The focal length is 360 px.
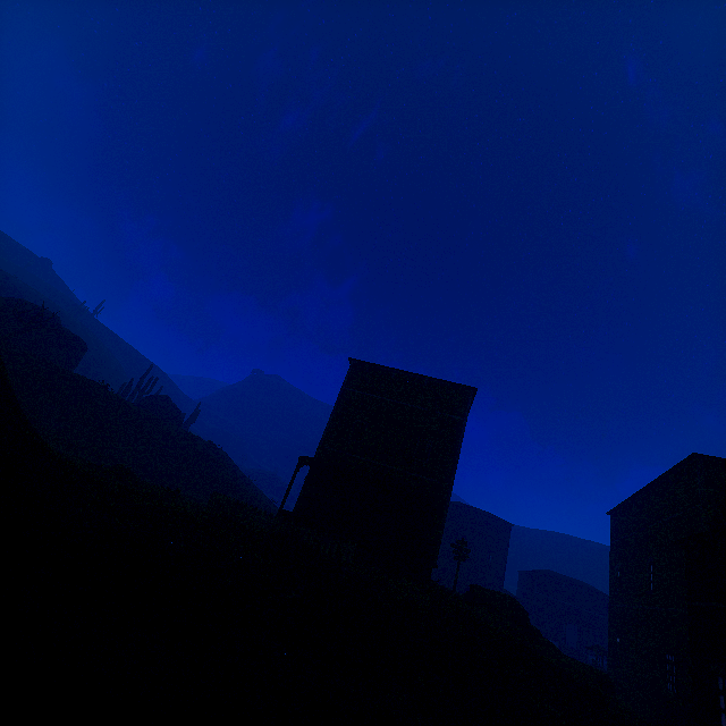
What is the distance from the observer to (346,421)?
22.5 meters

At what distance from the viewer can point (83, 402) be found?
26.2 metres

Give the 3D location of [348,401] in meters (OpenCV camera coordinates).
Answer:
(-0.91, 2.43, 23.19)

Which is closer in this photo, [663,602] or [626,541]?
[663,602]

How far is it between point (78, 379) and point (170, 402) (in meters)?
14.2

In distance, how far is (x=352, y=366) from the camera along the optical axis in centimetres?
2439

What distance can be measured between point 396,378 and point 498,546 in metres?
31.7

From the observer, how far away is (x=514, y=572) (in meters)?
78.0

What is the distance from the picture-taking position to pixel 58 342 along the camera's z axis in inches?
1348

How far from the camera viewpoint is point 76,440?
23703 millimetres

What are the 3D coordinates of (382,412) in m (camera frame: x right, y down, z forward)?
(1.23, 3.07, 22.56)

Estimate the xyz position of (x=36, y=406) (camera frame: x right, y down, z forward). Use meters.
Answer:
(-20.66, 2.77, 23.00)

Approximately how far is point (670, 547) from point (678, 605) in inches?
98.7

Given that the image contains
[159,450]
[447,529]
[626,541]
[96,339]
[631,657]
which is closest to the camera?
[631,657]

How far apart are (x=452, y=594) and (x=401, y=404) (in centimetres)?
1022

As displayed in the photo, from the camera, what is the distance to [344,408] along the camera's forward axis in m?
23.0

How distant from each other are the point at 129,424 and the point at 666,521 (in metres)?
36.2

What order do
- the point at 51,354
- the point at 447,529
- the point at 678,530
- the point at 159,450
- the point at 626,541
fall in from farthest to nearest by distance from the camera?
the point at 447,529 → the point at 51,354 → the point at 159,450 → the point at 626,541 → the point at 678,530

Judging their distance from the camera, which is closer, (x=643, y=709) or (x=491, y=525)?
(x=643, y=709)

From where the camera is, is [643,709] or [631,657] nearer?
[643,709]

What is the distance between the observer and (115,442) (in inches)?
1043

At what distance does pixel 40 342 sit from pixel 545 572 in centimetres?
5878

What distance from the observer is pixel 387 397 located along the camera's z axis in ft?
75.5
